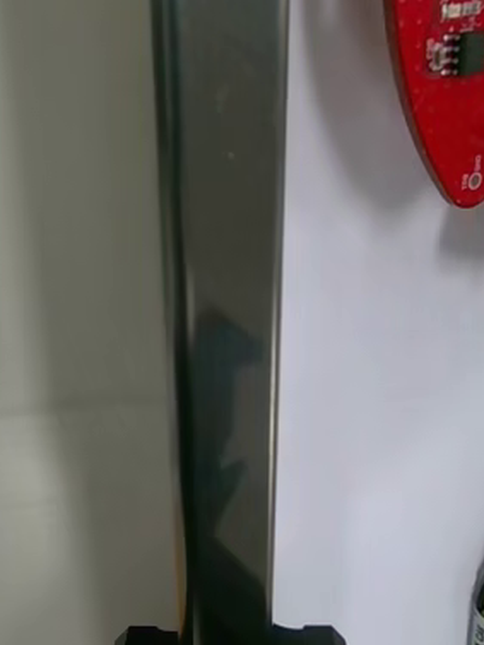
The depth of the spot at pixel (289, 349) is 4.8 inches.
The distance from the camera to the spot at pixel (479, 348) is 5.5 inches.
The picture puts the spot at pixel (11, 308) at a depth of 4.0 inches.
Of the spot at pixel (346, 623) and the spot at pixel (341, 91), the one in front from the camera's view is the spot at pixel (341, 91).
The Euclidean distance from the spot at pixel (346, 623) to the spot at pixel (132, 505) measures 2.8 inches.
distance from the spot at pixel (16, 479) to the spot at pixel (341, 91) is roughly 3.3 inches
